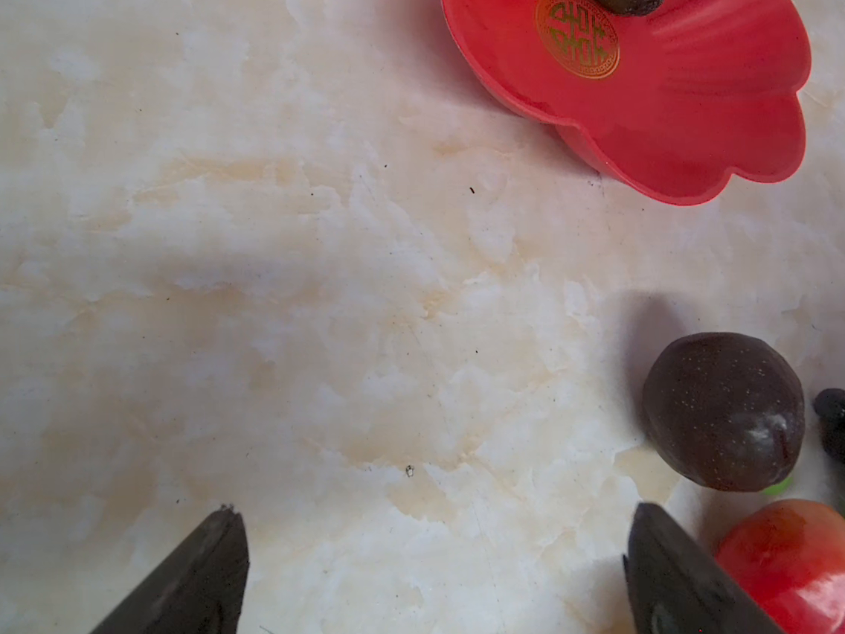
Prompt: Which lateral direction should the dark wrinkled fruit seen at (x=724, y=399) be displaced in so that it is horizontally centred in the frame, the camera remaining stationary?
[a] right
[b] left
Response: [b] left

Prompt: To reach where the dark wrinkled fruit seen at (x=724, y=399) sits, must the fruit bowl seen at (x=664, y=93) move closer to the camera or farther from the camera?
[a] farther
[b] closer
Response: [b] closer

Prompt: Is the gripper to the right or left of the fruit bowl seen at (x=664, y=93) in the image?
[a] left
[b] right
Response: [a] left

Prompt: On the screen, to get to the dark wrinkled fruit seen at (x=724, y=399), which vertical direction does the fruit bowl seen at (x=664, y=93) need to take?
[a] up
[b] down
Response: [b] down

